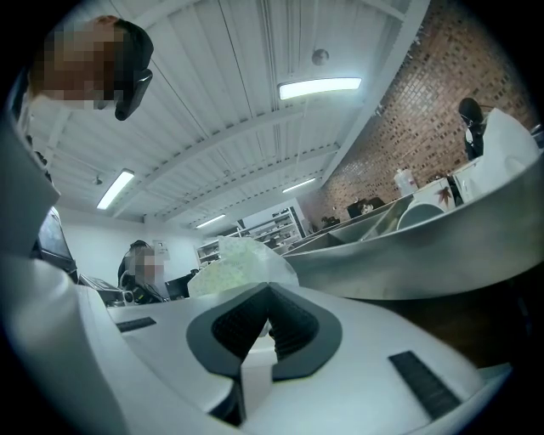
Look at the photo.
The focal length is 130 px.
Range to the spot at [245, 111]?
148 cm
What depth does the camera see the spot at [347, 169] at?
280 cm
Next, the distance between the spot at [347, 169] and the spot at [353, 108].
140 cm
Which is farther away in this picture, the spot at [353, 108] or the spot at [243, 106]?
the spot at [353, 108]
